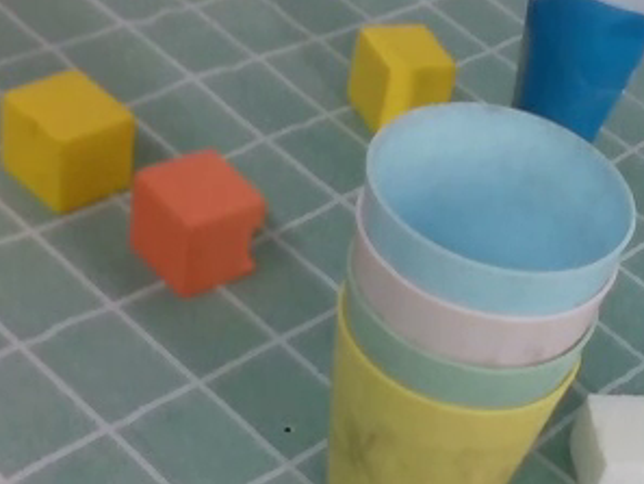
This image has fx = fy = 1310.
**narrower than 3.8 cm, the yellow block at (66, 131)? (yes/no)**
No.

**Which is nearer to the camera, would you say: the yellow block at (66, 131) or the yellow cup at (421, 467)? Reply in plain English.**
Pretty sure it's the yellow cup.

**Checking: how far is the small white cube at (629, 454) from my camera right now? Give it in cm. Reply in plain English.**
Its depth is about 49.7 cm.

